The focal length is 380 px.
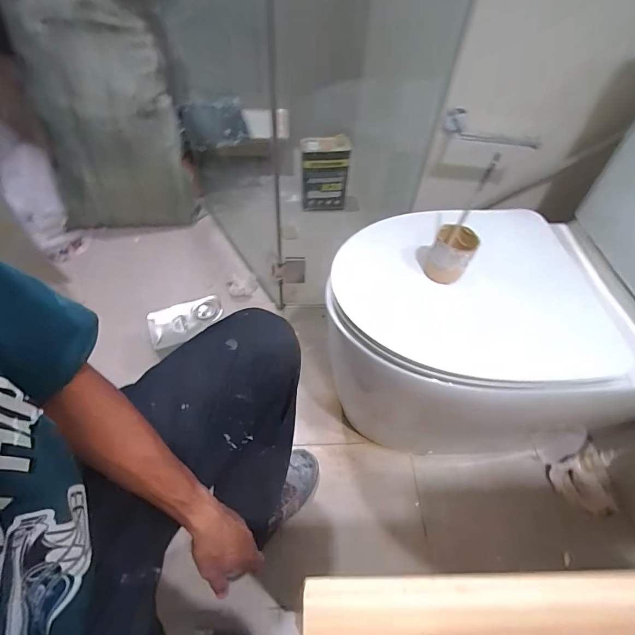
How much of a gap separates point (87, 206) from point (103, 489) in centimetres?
124.6

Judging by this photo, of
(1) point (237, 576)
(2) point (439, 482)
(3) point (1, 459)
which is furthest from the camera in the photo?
(2) point (439, 482)

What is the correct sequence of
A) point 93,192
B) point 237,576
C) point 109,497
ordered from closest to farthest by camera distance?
point 109,497 → point 237,576 → point 93,192

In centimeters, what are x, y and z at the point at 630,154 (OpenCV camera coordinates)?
(51.0, -26.6, 61.7)

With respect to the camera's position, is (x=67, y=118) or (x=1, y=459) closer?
(x=1, y=459)

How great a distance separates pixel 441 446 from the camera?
88.8 cm

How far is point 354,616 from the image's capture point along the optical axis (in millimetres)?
204

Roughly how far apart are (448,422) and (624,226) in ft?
1.600

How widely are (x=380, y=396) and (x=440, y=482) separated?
0.828 ft

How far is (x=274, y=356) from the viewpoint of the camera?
0.515 metres

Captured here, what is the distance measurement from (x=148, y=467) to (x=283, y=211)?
128.9 centimetres

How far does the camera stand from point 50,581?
0.314m

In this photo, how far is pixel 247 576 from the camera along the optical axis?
72.8 cm

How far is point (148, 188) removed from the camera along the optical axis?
1345mm

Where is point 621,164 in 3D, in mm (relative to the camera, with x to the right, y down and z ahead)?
(511, -257, 637)

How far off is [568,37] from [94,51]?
1193 millimetres

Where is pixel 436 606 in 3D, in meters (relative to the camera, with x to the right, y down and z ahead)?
(0.065, 0.158, 0.207)

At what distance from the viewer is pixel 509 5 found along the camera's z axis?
59.2 cm

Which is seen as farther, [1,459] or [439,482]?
[439,482]

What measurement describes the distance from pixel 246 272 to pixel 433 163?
66.8 cm

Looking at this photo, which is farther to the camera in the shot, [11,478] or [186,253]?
[186,253]

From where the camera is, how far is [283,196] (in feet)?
4.999

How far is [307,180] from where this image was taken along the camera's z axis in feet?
4.682
